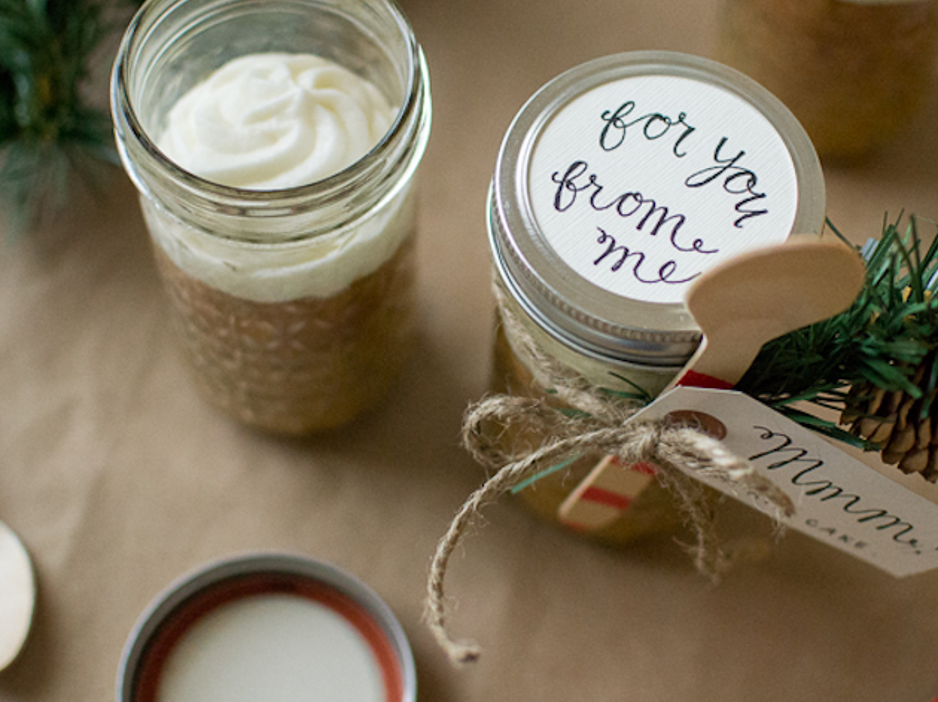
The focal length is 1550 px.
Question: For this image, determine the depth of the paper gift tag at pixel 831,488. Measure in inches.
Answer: It's about 13.9 inches away.

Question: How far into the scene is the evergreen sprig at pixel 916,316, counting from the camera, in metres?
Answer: Approximately 0.336 metres.

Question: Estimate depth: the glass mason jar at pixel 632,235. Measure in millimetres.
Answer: Around 337 millimetres.

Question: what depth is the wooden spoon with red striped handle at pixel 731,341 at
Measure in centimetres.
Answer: 32.0 centimetres.

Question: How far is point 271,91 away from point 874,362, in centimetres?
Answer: Just about 16.4 centimetres.

